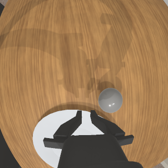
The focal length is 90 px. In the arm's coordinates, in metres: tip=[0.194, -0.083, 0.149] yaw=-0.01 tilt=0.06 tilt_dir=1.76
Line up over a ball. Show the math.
Ball: at (110, 100)
Where the gripper would land: (84, 105)
Error right in the image ≈ 0.048 m
Error up in the image ≈ 0.023 m
Image right, in the arm's axes = (cos(yaw), sin(yaw)) = (cos(-0.01), sin(-0.01)) = (1.000, -0.010)
Image up, in the arm's axes = (-sin(yaw), cos(yaw)) = (0.010, 1.000)
Move = error right × image right + error up × image up = 0.048 × (1.000, -0.010) + 0.023 × (0.010, 1.000) = (0.048, 0.023) m
New position = tip + move = (0.194, -0.083) + (0.048, 0.023) = (0.242, -0.060) m
Length of the move = √(0.048² + 0.023²) = 0.053 m
Lined up already (within 0.02 m)? 0.053 ≥ 0.02, so no
